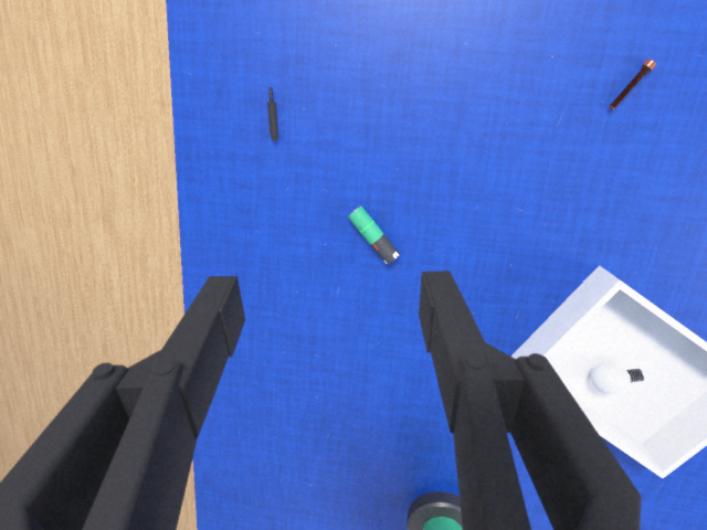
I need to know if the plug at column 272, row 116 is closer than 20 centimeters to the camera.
Nope
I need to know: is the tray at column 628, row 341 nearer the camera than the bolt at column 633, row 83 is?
Nope
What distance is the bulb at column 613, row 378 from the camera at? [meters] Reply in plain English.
The camera is separated from the bulb at column 613, row 378 by 0.427 meters.
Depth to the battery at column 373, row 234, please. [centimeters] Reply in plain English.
The battery at column 373, row 234 appears at a camera distance of 43.2 centimeters.
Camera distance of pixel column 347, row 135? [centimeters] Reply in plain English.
Pixel column 347, row 135 lies at roughly 42.3 centimeters from the camera.
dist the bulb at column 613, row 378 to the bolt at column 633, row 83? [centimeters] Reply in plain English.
The direct distance between the bulb at column 613, row 378 and the bolt at column 633, row 83 works out to 28.1 centimeters.
